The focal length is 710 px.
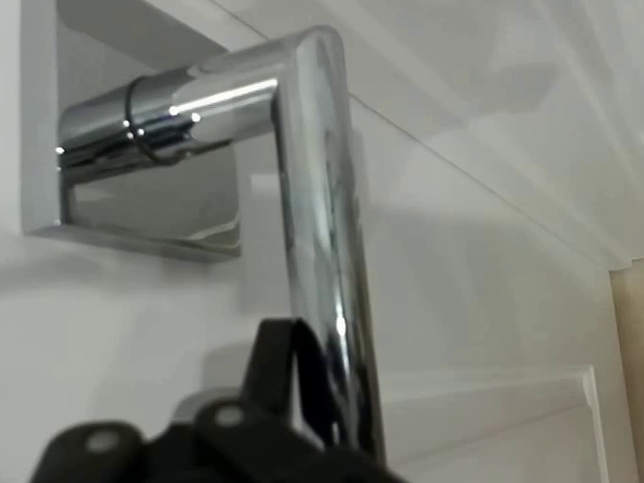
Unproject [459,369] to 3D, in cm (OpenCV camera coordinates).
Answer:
(8.3, 7.7, 42.0)

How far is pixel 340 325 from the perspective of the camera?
156mm

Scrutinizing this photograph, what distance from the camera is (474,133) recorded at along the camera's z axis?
40.4cm

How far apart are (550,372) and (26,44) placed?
20.98 inches

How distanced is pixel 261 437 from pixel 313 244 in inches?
2.30

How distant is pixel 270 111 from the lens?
6.78 inches

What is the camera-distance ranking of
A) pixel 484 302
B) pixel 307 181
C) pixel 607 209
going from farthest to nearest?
pixel 607 209
pixel 484 302
pixel 307 181

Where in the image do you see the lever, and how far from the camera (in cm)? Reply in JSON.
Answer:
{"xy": [322, 233], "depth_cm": 15.9}

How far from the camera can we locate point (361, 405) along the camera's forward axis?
0.505 ft

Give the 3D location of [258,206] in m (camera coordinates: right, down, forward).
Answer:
(-0.022, -0.012, 0.252)

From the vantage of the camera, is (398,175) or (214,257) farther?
(398,175)

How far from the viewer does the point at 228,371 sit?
0.735 ft

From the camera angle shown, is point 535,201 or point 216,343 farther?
point 535,201

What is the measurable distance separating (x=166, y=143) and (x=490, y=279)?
0.364m

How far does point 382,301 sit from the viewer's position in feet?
1.134

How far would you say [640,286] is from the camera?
967 millimetres

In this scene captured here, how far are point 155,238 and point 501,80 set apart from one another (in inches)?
8.42

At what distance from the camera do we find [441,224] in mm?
434
